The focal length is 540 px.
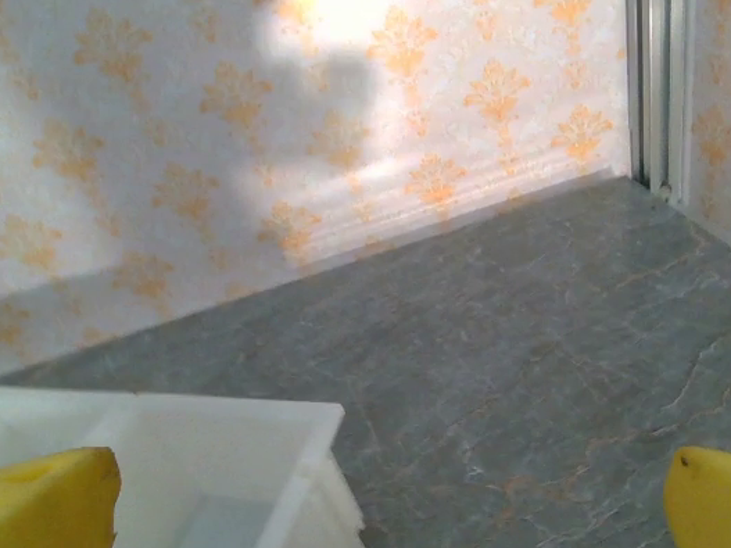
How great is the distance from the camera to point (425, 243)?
0.485 m

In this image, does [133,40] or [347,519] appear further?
[133,40]

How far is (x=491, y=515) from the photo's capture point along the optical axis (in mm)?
260

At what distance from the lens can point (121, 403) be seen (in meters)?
0.285

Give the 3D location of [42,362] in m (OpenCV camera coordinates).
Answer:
(-0.295, 0.081, 0.507)

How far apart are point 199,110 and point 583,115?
33.8cm

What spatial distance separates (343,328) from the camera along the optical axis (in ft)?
1.368

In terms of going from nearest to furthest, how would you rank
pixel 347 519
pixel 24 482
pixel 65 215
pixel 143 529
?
pixel 24 482 < pixel 347 519 < pixel 143 529 < pixel 65 215

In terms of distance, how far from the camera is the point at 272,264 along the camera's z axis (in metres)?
0.523

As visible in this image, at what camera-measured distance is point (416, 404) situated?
1.092 ft

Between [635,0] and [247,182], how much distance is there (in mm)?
358

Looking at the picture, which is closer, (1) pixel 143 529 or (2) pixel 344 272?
(1) pixel 143 529

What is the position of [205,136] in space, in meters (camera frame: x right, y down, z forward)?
(-0.133, -0.115, 0.457)

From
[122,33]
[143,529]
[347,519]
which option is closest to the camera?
[347,519]

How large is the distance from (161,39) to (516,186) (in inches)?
12.98

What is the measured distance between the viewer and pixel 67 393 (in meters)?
0.309

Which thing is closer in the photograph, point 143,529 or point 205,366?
point 143,529

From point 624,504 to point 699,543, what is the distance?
18.8 centimetres

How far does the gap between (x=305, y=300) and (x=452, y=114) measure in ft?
0.678

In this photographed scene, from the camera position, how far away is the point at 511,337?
0.356 metres

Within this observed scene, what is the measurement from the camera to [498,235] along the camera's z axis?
46.1 cm

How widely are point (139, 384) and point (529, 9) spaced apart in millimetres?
436

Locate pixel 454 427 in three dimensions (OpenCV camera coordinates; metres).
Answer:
(0.051, 0.088, 0.310)
